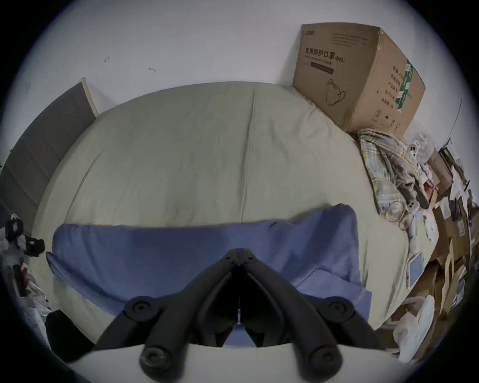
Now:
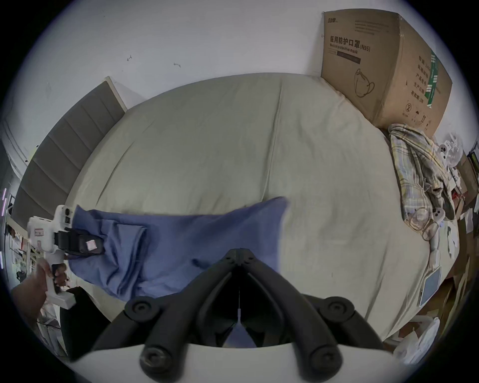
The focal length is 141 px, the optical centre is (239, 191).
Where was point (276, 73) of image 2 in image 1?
[249, 83]
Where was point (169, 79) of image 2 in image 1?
[143, 85]
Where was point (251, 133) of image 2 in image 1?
[226, 140]
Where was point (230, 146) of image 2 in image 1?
[205, 153]
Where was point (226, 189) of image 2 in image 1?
[204, 196]
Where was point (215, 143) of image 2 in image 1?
[190, 149]
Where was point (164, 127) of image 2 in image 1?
[136, 134]
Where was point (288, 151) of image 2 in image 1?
[263, 157]
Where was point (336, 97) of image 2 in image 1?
[307, 105]
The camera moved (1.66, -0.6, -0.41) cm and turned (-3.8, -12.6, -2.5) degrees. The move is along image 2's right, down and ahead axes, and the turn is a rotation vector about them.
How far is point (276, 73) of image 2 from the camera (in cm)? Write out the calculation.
In image 1: (249, 83)
Lens distortion: too large to triangulate
Estimated depth ≈ 63.7 cm
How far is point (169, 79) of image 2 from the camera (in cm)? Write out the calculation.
In image 1: (143, 85)
Lens distortion: too large to triangulate
Estimated depth ≈ 69.3 cm
